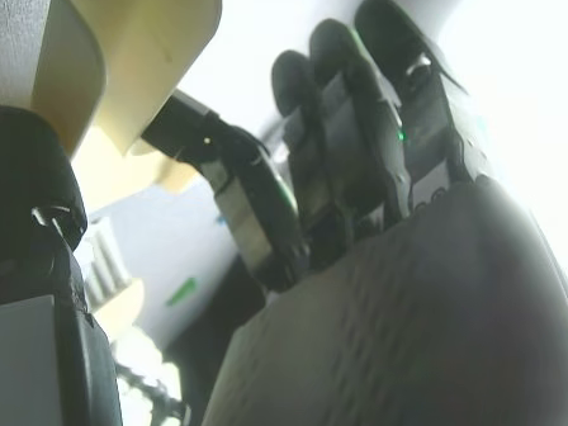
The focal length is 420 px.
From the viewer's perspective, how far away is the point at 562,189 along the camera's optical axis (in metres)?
0.344

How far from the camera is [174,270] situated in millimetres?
483

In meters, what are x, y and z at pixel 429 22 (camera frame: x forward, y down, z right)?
(0.326, -0.156, 0.118)

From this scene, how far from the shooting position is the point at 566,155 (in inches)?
12.65

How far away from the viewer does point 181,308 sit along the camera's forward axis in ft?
2.191

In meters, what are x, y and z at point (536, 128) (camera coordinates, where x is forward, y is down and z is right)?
(0.322, -0.069, 0.207)

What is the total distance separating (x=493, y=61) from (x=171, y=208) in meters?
0.280

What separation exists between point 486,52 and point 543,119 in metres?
0.071

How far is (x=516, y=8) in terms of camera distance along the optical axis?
272 millimetres

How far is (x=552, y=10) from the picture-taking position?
0.848 feet

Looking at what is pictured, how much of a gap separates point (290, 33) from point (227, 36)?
6.6cm

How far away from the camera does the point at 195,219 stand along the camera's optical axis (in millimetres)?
415

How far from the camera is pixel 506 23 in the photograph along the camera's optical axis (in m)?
0.284

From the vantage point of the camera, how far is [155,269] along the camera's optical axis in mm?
434

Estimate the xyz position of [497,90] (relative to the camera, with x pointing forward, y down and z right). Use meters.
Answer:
(0.322, -0.100, 0.174)
